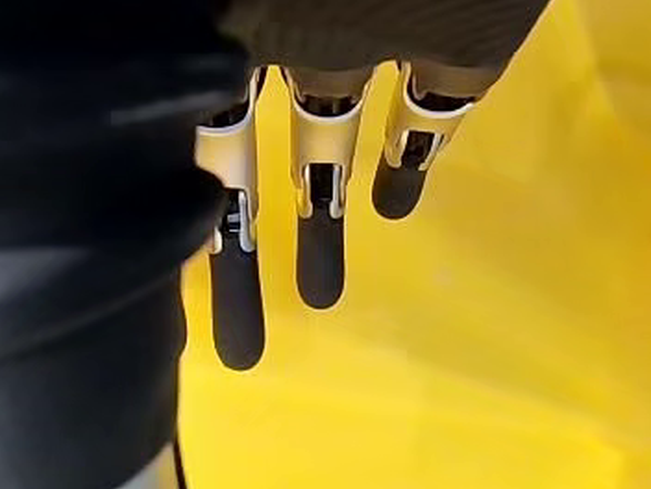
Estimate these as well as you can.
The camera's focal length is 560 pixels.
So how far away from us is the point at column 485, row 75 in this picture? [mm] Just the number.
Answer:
101
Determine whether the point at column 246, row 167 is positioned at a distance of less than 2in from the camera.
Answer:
No
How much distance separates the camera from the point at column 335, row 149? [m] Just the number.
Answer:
0.142
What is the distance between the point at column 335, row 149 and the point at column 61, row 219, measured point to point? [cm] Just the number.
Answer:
9.8
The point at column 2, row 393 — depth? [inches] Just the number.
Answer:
2.1
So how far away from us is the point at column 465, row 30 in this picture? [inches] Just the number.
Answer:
3.2
